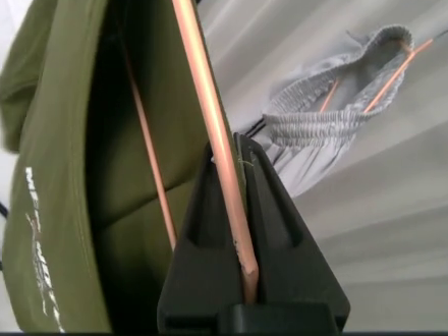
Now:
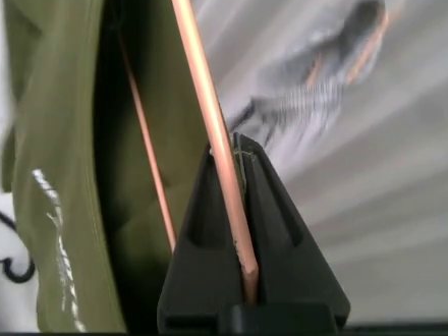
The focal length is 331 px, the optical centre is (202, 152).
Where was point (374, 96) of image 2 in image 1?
[383, 123]
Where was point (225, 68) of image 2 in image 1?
[233, 80]
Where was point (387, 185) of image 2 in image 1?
[386, 215]
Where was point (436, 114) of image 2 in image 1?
[443, 149]
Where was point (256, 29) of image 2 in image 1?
[271, 42]
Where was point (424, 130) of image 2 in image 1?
[429, 164]
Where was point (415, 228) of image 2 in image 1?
[410, 261]
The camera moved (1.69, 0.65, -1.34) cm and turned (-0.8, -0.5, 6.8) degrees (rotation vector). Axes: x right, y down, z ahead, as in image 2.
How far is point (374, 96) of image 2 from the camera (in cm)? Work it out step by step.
Same point in image 1: (383, 123)
Lens distortion: small
Without the rotation = (383, 123) rotated by (0.8, 0.5, -6.8) degrees = (382, 97)
Parallax in x = 382 - 374 = 8 px, too small to triangulate
Estimated depth ≈ 102.5 cm
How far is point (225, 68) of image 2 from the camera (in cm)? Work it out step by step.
Same point in image 1: (233, 80)
Lens distortion: small
Without the rotation = (233, 80) rotated by (0.8, 0.5, -6.8) degrees = (227, 72)
Parallax in y = 72 - 68 = 4 px, too small to triangulate
Estimated depth ≈ 152.3 cm
